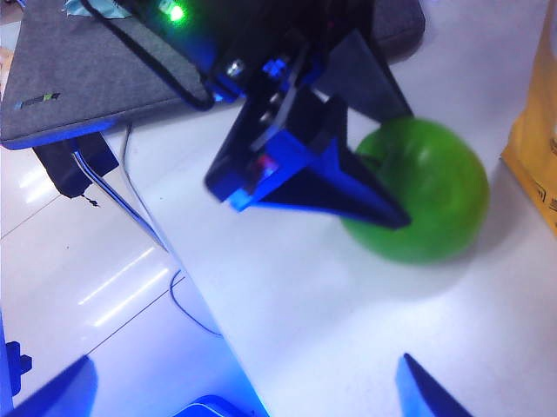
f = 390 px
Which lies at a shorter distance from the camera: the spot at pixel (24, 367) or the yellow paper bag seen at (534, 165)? yellow paper bag seen at (534, 165)
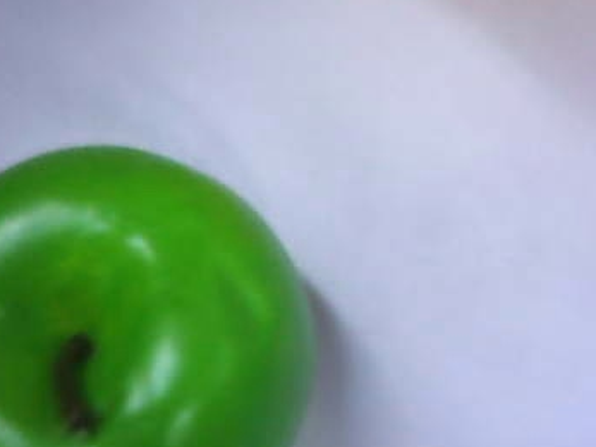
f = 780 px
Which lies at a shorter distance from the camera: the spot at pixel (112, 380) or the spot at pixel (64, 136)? spot at pixel (112, 380)
